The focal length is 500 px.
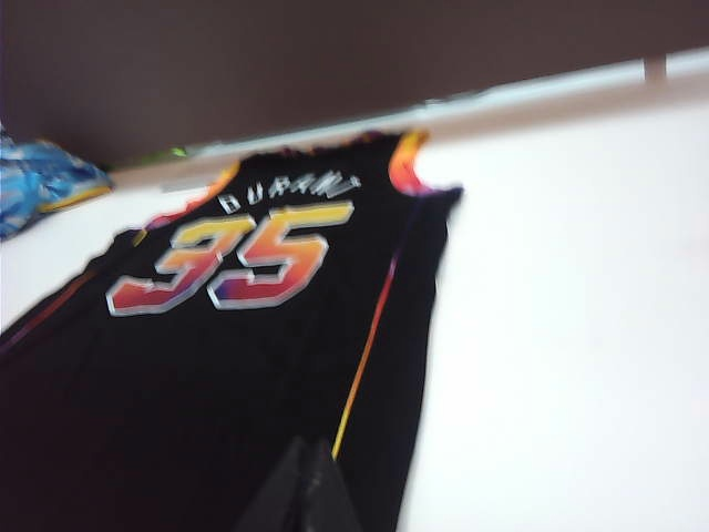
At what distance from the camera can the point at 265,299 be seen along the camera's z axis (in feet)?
1.387

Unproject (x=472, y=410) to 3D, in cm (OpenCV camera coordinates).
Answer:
(6.1, 8.0, 27.5)

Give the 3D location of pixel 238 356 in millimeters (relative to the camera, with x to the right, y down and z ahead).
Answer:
(-88, 66, 364)

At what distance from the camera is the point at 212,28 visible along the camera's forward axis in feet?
2.402

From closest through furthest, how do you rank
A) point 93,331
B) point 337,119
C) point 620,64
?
point 93,331 → point 620,64 → point 337,119

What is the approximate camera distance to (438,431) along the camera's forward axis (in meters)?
0.270

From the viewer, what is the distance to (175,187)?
77.4 centimetres

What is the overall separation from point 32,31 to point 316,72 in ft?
1.598

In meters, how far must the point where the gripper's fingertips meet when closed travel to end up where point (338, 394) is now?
0.217

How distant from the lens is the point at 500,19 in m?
0.622

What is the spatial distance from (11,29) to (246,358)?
815mm

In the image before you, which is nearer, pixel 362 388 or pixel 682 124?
pixel 362 388

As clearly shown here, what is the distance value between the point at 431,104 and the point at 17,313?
1.896 ft

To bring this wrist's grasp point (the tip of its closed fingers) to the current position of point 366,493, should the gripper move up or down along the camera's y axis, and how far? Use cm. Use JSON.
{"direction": "down", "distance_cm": 7.6}

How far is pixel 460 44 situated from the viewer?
653mm

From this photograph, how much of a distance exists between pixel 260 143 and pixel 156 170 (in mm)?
201

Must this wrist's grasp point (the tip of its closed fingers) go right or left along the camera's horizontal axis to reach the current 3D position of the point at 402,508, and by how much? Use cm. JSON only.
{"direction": "right", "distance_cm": 2.9}

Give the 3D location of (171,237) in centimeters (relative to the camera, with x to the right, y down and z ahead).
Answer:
(-22.5, -3.2, 60.0)

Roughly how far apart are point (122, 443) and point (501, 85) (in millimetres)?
600

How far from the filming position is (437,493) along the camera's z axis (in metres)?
0.242

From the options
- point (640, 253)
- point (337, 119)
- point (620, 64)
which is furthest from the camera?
point (337, 119)

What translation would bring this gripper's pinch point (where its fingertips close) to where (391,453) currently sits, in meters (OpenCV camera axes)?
(0.025, 0.062, 0.168)

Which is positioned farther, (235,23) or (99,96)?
(99,96)

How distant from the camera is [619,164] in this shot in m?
0.458

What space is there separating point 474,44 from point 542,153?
0.213m

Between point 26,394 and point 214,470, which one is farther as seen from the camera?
point 26,394

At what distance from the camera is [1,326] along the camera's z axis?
0.531 m
